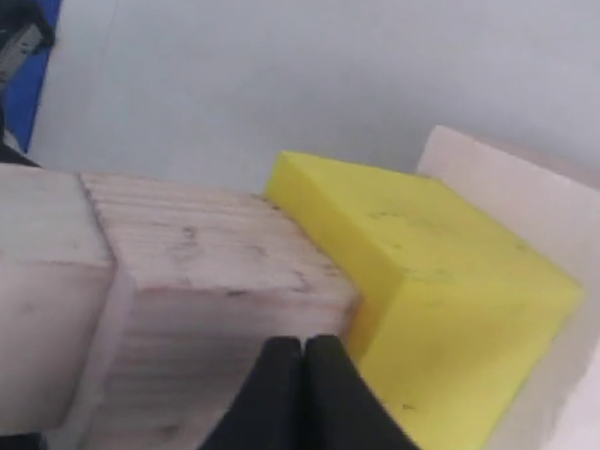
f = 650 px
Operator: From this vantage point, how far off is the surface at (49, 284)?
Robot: 11.4cm
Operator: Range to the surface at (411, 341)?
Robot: 14.3cm
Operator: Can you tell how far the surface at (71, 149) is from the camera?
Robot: 85.2cm
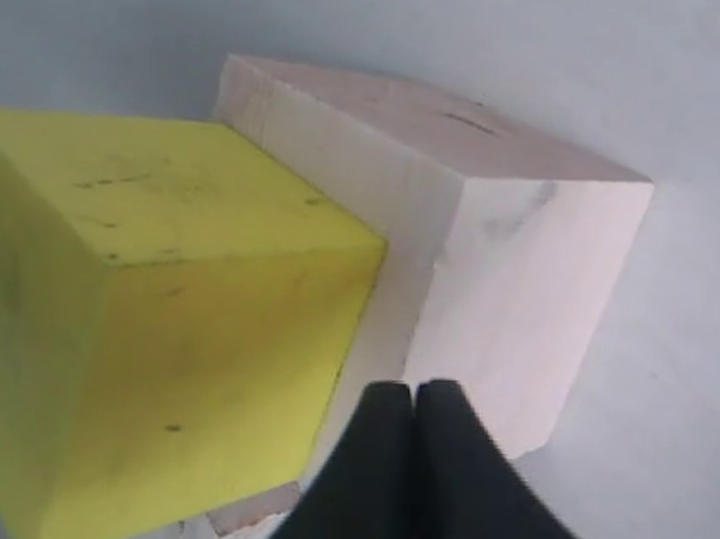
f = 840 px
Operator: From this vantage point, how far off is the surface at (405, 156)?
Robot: 16.3cm
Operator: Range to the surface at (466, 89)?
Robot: 25.0cm
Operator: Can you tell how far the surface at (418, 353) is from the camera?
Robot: 16.9cm
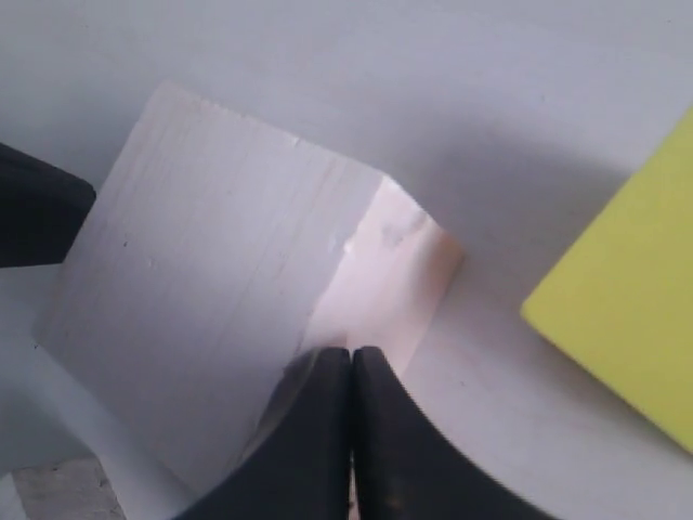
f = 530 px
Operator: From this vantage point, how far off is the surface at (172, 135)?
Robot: 14.2cm
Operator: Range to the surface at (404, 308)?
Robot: 15.7cm
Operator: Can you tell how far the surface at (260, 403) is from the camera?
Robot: 11.3cm
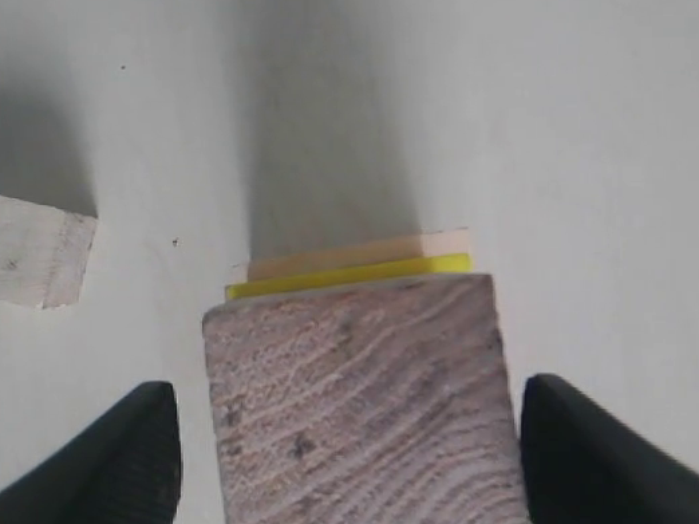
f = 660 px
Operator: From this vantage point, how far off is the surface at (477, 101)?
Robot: 30.7cm
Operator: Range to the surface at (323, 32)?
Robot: 30.2cm
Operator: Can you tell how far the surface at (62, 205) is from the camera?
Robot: 29.3cm
